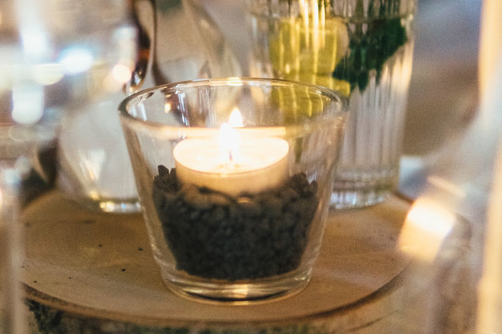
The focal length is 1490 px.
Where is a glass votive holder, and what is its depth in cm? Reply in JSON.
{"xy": [234, 181], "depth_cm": 50.9}
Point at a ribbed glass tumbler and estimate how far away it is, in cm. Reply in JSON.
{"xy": [341, 50], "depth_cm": 61.2}
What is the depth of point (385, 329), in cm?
50.8
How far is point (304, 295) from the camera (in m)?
0.52
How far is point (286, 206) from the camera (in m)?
0.51
